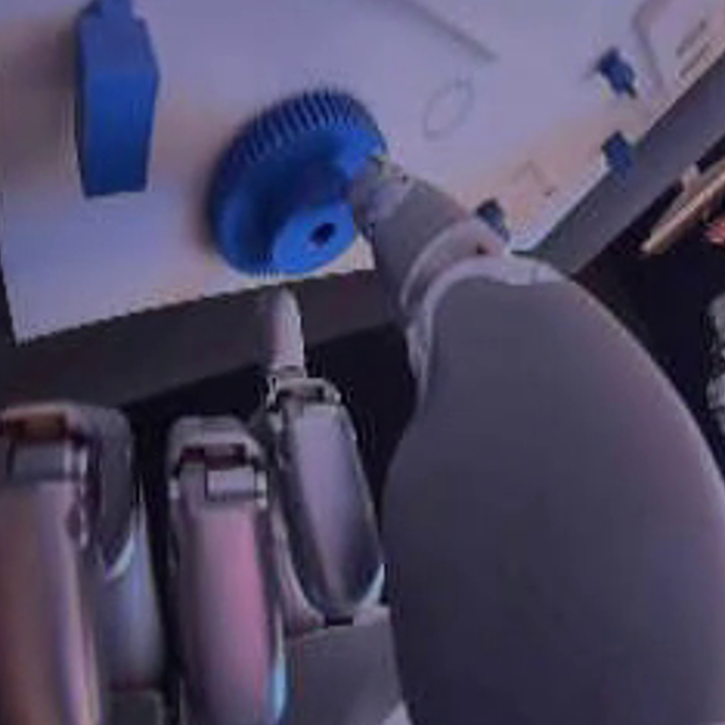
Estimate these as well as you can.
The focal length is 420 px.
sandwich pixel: No sandwich visible.
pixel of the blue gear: (295, 184)
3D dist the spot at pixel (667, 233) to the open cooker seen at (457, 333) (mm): No open cooker in this image.
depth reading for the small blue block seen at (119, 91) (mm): 53
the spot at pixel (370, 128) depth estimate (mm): 120
